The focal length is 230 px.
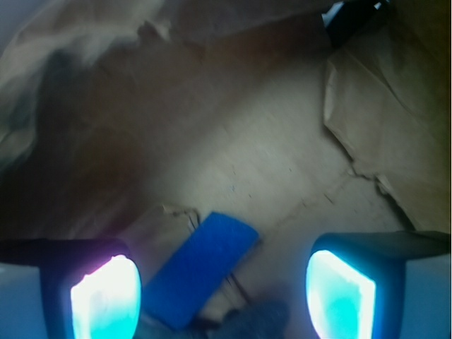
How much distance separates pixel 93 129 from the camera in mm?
104

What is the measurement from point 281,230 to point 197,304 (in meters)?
0.063

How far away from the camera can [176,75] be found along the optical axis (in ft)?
0.391

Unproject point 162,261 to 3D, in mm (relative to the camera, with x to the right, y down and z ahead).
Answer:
(-32, 55, 142)

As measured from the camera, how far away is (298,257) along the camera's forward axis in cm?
13.7

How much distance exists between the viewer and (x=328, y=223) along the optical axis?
0.138 meters

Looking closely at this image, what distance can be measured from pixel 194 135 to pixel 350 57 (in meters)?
0.113

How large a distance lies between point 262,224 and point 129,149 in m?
0.090

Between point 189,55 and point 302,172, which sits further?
point 302,172

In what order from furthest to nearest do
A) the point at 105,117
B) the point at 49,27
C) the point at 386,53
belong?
the point at 386,53
the point at 105,117
the point at 49,27

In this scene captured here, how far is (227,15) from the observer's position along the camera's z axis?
0.098 m

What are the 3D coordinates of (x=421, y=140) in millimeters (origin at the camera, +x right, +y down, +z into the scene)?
(129, -20, 135)

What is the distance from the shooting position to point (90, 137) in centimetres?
10.6

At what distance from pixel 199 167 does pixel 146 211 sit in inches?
1.73

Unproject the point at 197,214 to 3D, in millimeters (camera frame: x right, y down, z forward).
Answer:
(-11, 27, 147)

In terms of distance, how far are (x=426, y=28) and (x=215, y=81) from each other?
11.9 cm

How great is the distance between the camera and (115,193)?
140 millimetres

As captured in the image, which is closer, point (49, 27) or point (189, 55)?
point (49, 27)

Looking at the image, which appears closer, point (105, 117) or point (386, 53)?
point (105, 117)

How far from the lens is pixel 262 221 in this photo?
0.467 ft

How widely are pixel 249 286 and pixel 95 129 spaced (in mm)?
120

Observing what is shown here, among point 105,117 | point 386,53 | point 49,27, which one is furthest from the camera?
point 386,53

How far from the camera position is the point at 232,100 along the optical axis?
0.148 meters
